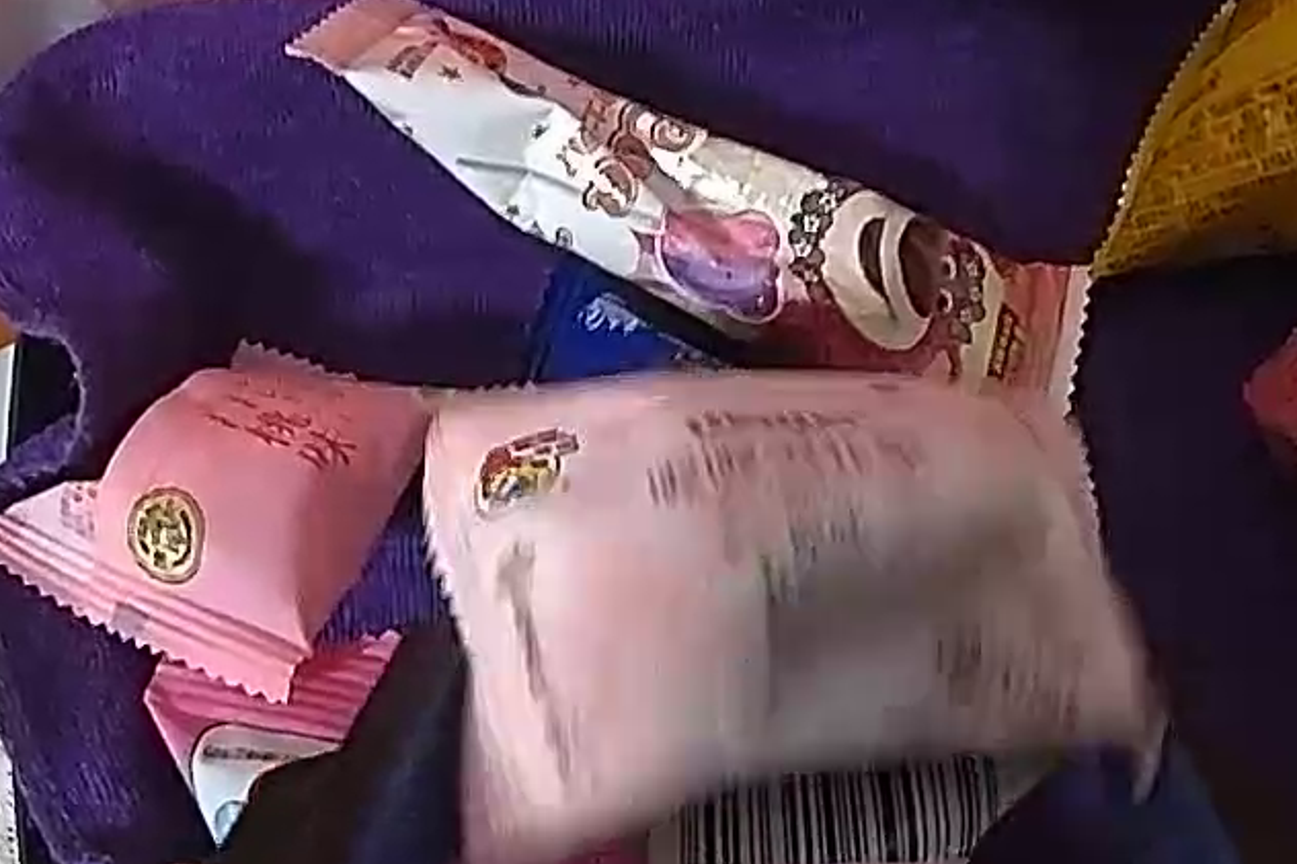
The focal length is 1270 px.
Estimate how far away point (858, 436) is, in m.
0.109
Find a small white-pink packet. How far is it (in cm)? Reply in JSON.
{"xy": [709, 581], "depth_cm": 10.1}
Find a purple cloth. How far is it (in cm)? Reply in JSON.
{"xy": [173, 191], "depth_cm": 18.7}
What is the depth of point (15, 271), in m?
0.162
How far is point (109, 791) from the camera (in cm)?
13.3
